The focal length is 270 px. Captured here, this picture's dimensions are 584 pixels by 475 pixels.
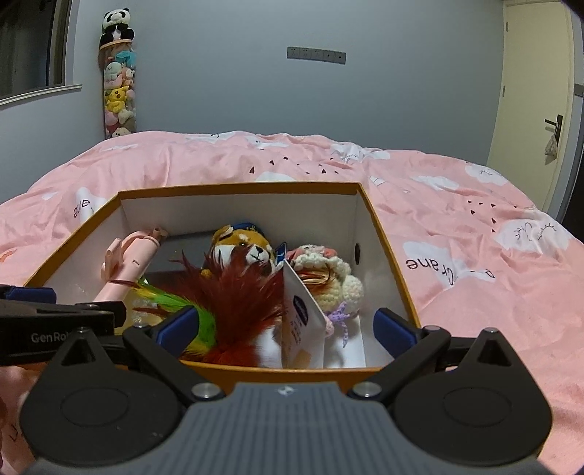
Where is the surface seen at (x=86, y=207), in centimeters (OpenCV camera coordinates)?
(-30.1, -5.8, 32.6)

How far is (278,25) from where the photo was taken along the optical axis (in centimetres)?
150.6

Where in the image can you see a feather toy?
[233,300]

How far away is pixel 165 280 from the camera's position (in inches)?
10.66

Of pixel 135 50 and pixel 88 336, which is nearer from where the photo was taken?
pixel 88 336

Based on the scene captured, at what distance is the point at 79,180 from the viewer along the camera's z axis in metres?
0.377

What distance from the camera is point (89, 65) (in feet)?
4.158

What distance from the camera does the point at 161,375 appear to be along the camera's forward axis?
0.199 feet

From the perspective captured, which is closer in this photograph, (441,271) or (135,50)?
(441,271)

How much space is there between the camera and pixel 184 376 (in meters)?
0.061

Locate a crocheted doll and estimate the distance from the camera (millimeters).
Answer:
(328, 278), 236 millimeters

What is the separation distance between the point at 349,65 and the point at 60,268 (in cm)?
209.9

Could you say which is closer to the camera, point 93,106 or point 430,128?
point 93,106

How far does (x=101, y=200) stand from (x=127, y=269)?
0.201m

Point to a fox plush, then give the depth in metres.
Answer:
(242, 249), 0.269 metres

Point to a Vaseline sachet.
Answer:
[305, 322]

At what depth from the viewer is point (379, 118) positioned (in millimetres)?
1855

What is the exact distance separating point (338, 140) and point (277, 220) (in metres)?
1.857

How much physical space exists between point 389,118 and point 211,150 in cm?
180.2

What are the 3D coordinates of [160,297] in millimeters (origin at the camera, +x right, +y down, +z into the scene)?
(-109, 44, 215)

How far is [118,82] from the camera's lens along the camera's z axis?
4.820 ft
